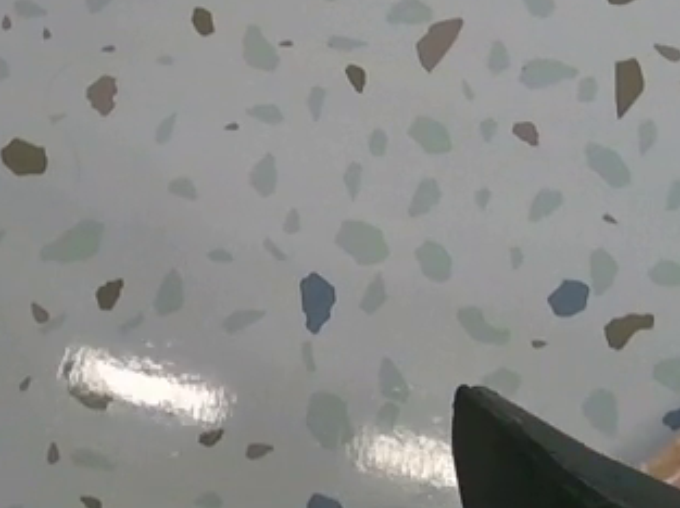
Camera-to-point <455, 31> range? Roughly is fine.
roughly 341mm
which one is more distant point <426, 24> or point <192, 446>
point <426, 24>
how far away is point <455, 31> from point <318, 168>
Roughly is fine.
roughly 81mm
